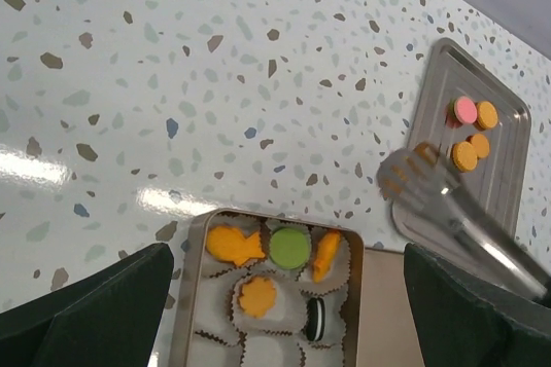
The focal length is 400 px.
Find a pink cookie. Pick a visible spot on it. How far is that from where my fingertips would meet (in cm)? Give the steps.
Where the fingertips would meet: pixel (286, 250), depth ≈ 14.8 cm
Pink cookie: pixel (465, 111), depth ≈ 64.2 cm
Forward = object depth - fingertip depth = 64.2 - 14.8 = 49.4 cm
Right of the fingertips ≈ 26.0 cm
Down from the fingertips ≈ -14.1 cm
Distance = √(forward² + right² + down²) = √(49.4² + 26.0² + (-14.1)²) = 57.6 cm
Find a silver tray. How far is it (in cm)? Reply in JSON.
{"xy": [453, 75], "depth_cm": 66.4}
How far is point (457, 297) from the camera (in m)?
0.10
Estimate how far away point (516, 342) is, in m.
0.07
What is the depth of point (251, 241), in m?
0.42
